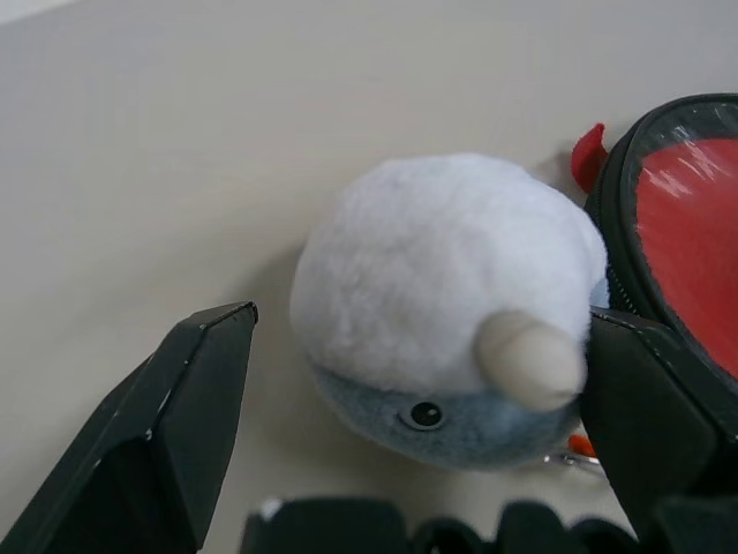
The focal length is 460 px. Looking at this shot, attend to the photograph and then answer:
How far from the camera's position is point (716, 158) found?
172mm

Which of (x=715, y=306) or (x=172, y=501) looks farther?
(x=715, y=306)

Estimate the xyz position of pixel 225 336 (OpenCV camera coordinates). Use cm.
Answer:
(-2.7, 1.1, 8.5)

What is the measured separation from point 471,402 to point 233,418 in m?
0.045

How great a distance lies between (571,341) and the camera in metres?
0.078

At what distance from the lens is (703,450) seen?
0.061 m

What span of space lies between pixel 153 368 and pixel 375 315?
0.036 m

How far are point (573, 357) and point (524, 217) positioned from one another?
2.6 centimetres

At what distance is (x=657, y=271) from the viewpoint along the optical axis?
0.459 feet

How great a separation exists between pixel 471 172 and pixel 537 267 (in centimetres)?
2.5

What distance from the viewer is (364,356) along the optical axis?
0.081m

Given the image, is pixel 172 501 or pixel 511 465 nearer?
pixel 172 501

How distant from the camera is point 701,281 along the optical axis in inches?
5.61

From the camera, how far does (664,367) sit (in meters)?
0.069

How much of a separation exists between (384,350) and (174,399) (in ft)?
0.114

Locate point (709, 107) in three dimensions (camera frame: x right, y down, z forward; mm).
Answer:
(136, -68, 178)

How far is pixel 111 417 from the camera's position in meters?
0.062

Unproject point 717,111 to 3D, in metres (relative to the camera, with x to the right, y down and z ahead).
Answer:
(0.139, -0.067, 0.179)

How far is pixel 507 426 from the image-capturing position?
0.087m

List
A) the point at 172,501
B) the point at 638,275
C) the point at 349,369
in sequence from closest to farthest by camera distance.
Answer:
the point at 172,501 < the point at 349,369 < the point at 638,275

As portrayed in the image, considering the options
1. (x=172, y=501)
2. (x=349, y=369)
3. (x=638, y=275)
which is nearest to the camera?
(x=172, y=501)

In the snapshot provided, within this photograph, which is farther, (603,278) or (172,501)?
(603,278)

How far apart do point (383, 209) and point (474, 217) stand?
0.018 meters
